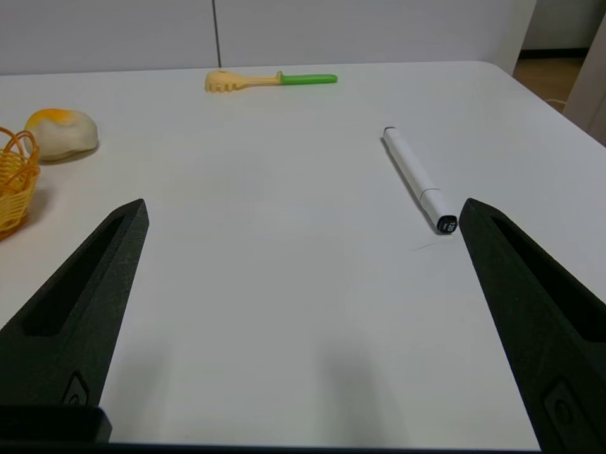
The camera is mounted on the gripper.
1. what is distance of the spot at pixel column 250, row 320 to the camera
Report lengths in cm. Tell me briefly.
Its depth is about 24.0 cm.
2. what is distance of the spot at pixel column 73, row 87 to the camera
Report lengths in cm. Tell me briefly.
Its depth is about 55.0 cm.
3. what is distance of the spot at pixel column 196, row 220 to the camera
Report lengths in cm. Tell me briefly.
Its depth is about 31.7 cm.
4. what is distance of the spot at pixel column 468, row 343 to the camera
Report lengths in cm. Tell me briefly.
Its depth is about 23.4 cm.
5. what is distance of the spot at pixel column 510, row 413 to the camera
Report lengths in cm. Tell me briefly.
Its depth is about 20.2 cm.
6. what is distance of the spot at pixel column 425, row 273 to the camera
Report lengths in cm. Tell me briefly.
Its depth is about 27.7 cm.
